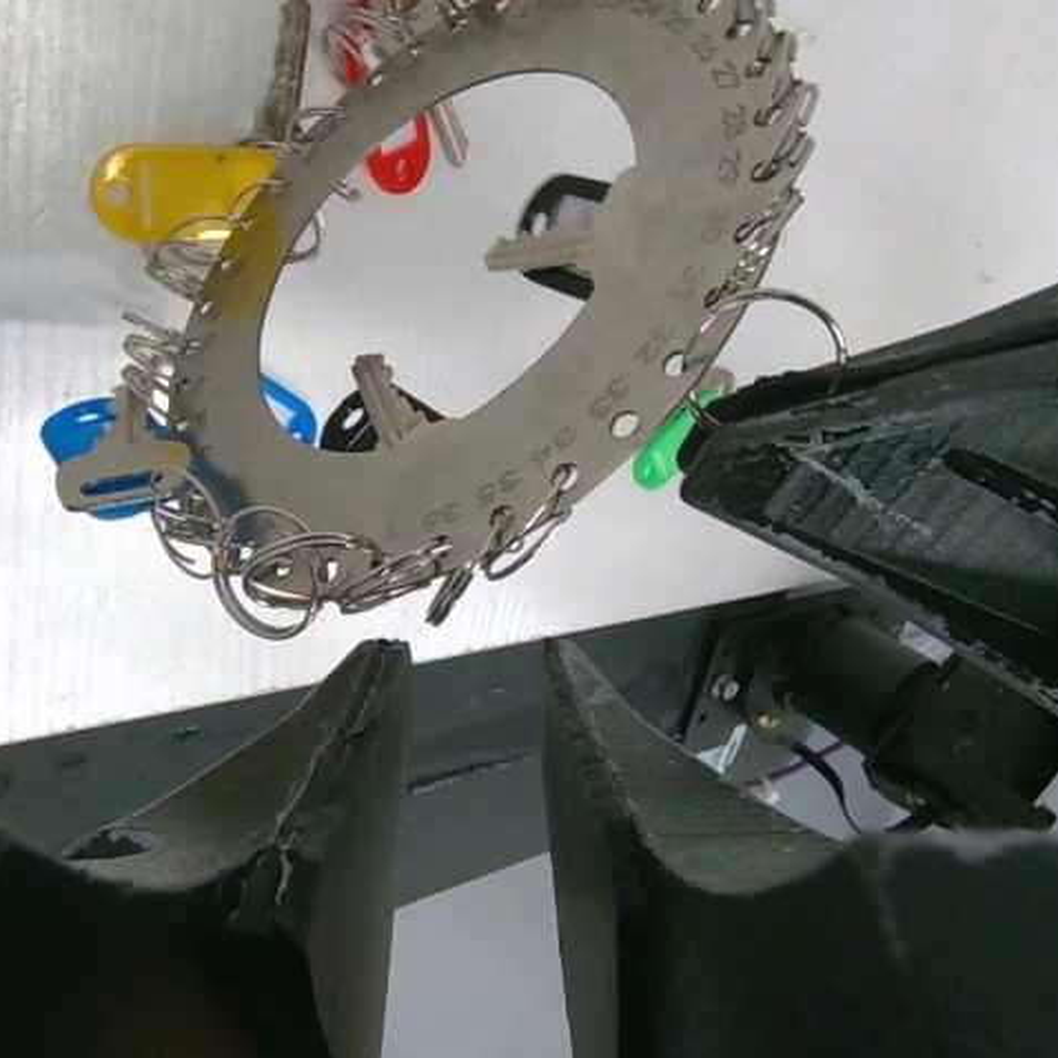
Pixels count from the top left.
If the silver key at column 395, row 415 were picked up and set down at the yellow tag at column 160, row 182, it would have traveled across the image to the left.
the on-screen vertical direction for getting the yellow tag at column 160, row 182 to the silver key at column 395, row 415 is down
